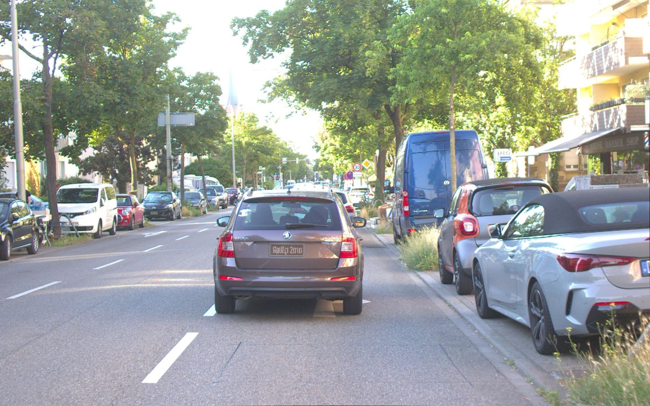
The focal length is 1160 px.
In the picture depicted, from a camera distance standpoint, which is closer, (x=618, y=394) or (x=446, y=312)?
(x=618, y=394)

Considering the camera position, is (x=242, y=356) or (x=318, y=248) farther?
(x=318, y=248)

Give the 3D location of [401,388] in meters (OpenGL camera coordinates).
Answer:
(0.60, -1.45, -8.92)

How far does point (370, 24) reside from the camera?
3694 centimetres

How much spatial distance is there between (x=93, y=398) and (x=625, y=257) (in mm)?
4255

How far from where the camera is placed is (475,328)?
12670mm

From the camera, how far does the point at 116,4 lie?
36.9m

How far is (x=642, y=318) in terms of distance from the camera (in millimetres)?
8894

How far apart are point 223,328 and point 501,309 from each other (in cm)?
298

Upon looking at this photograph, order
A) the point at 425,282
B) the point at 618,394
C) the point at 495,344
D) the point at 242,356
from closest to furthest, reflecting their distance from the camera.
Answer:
1. the point at 618,394
2. the point at 242,356
3. the point at 495,344
4. the point at 425,282

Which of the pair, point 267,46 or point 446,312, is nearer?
point 446,312

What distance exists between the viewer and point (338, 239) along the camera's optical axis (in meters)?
12.4

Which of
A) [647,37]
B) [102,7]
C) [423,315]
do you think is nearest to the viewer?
[423,315]

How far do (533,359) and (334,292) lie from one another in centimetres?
277

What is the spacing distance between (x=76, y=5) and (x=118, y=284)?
16.1m

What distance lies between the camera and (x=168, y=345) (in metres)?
11.2

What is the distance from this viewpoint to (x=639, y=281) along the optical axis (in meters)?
9.18

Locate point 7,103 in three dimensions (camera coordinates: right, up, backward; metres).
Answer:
(-8.85, 2.68, -32.62)

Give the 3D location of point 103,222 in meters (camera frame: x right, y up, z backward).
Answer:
(-7.22, -0.76, -38.07)

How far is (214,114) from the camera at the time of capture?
65737 millimetres

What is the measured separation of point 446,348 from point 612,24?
45295 mm

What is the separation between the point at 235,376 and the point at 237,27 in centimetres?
2984

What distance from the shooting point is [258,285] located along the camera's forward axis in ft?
40.4
